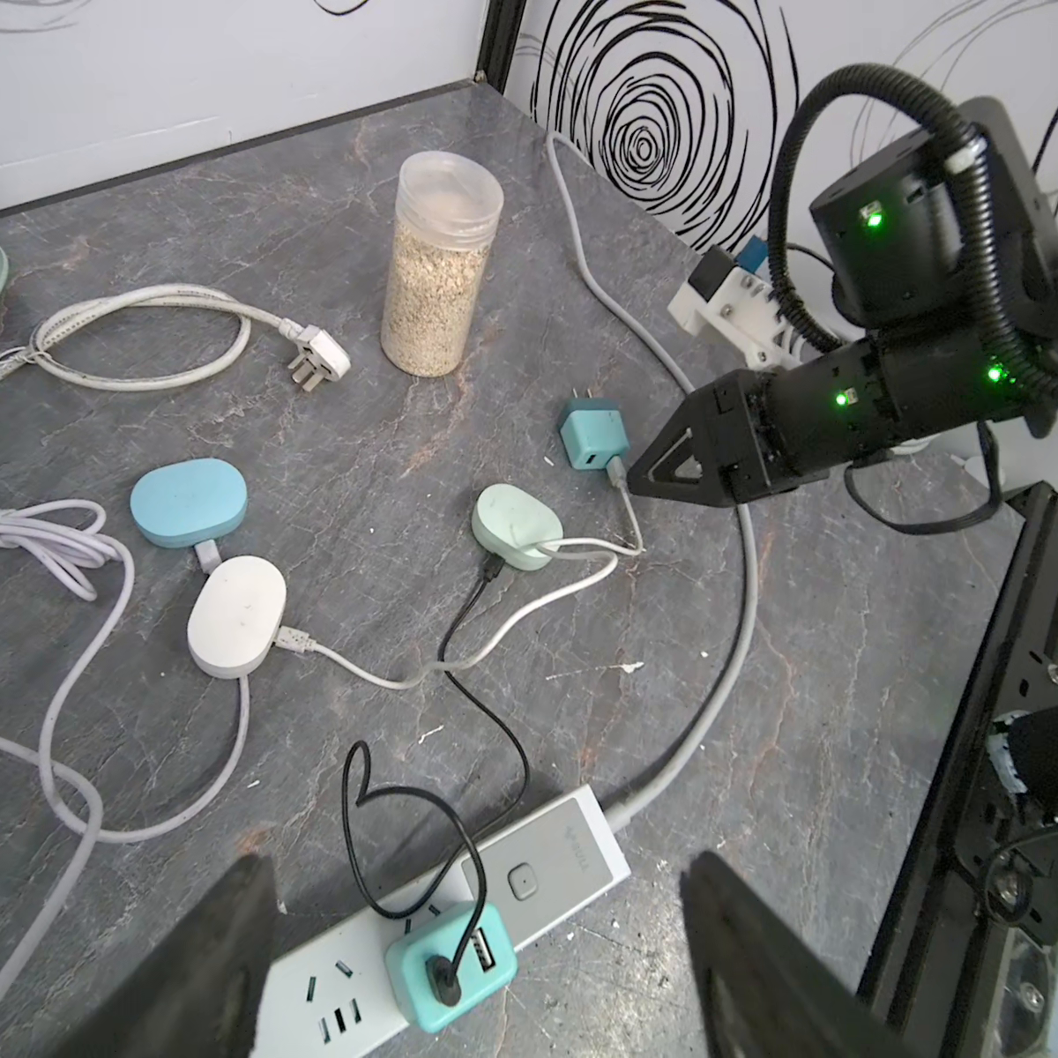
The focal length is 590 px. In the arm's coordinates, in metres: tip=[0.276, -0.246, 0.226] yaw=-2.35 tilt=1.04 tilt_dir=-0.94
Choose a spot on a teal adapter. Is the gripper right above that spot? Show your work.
Teal adapter: pixel (417, 965)
Where the gripper would land: (361, 901)
Offset right in the picture ~ 0.018 m
Offset up in the picture ~ -0.019 m
Picture right, in the arm's axes = (cos(yaw), sin(yaw)) = (cos(-2.35), sin(-2.35)) = (-0.703, -0.711)
Picture up, in the arm's axes = (-sin(yaw), cos(yaw)) = (0.711, -0.703)
Move = offset right * picture right + offset up * picture up = 0.018 * (-0.703, -0.711) + (-0.019) * (0.711, -0.703) = (-0.026, 0.001) m
Target = tip + move = (0.276, -0.246) + (-0.026, 0.001) = (0.250, -0.245) m
Distance to move = sqrt((-0.026)**2 + 0.001**2) = 0.026 m
Lined up (within 0.02 m)? 0.026 >= 0.02, so no
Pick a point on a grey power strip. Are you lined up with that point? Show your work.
Grey power strip: pixel (559, 858)
Where the gripper would land: (361, 901)
Offset right in the picture ~ 0.091 m
Offset up in the picture ~ 0.016 m
Picture right, in the arm's axes = (cos(yaw), sin(yaw)) = (cos(-2.35), sin(-2.35)) = (-0.703, -0.711)
Picture up, in the arm's axes = (-sin(yaw), cos(yaw)) = (0.711, -0.703)
Move = offset right * picture right + offset up * picture up = 0.091 * (-0.703, -0.711) + 0.016 * (0.711, -0.703) = (-0.053, -0.076) m
Target = tip + move = (0.276, -0.246) + (-0.053, -0.076) = (0.223, -0.322) m
Distance to move = sqrt((-0.053)**2 + (-0.076)**2) = 0.093 m
Lined up (within 0.02 m)? 0.093 >= 0.02, so no
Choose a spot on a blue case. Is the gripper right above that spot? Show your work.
Blue case: pixel (189, 503)
Where the gripper would land: (361, 901)
Offset right in the picture ~ -0.110 m
Offset up in the picture ~ 0.178 m
Picture right, in the arm's axes = (cos(yaw), sin(yaw)) = (cos(-2.35), sin(-2.35)) = (-0.703, -0.711)
Picture up, in the arm's axes = (-sin(yaw), cos(yaw)) = (0.711, -0.703)
Move = offset right * picture right + offset up * picture up = -0.110 * (-0.703, -0.711) + 0.178 * (0.711, -0.703) = (0.204, -0.047) m
Target = tip + move = (0.276, -0.246) + (0.204, -0.047) = (0.480, -0.293) m
Distance to move = sqrt(0.204**2 + (-0.047)**2) = 0.209 m
Lined up (within 0.02 m)? 0.209 >= 0.02, so no
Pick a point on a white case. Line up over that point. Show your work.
White case: pixel (237, 629)
Where the gripper would land: (361, 901)
Offset right in the picture ~ -0.071 m
Offset up in the picture ~ 0.111 m
Picture right, in the arm's axes = (cos(yaw), sin(yaw)) = (cos(-2.35), sin(-2.35)) = (-0.703, -0.711)
Picture up, in the arm's axes = (-sin(yaw), cos(yaw)) = (0.711, -0.703)
Move = offset right * picture right + offset up * picture up = -0.071 * (-0.703, -0.711) + 0.111 * (0.711, -0.703) = (0.129, -0.028) m
Target = tip + move = (0.276, -0.246) + (0.129, -0.028) = (0.405, -0.274) m
Distance to move = sqrt(0.129**2 + (-0.028)**2) = 0.132 m
Already lined up (within 0.02 m)? 0.132 >= 0.02, so no
